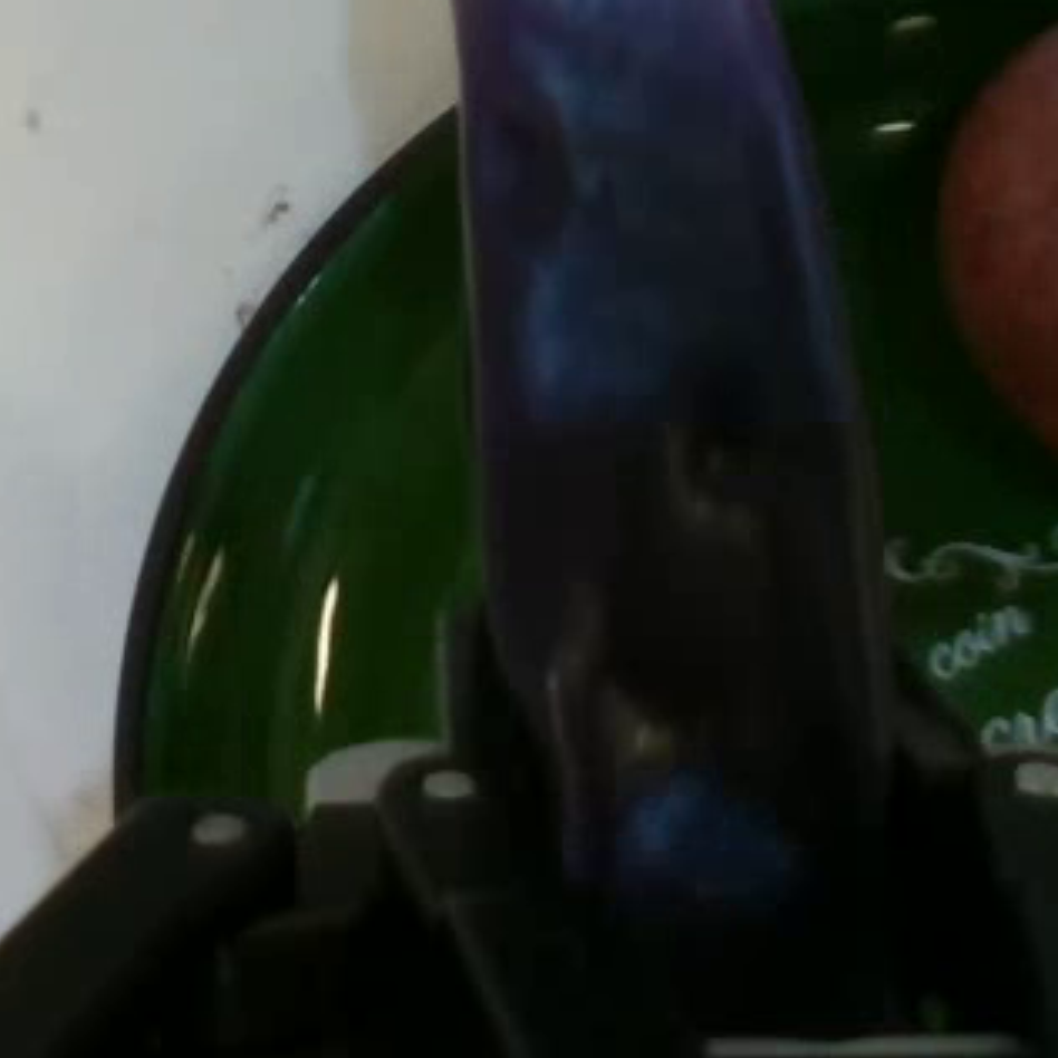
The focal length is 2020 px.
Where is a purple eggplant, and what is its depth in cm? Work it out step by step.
Position in the image: (677, 470)
Edge pixels: (470, 253), (826, 220)
Size in pixels = sqrt((826 - 470)^2 + (253 - 220)^2) = 358 px
Physical size: about 2.8 cm
Distance from the camera = focal length * physical size / size in pixels = 2020 * 2.8 / 358 = 15.8 cm
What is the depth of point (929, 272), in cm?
29.0
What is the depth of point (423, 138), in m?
0.292
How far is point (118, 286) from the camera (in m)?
0.330
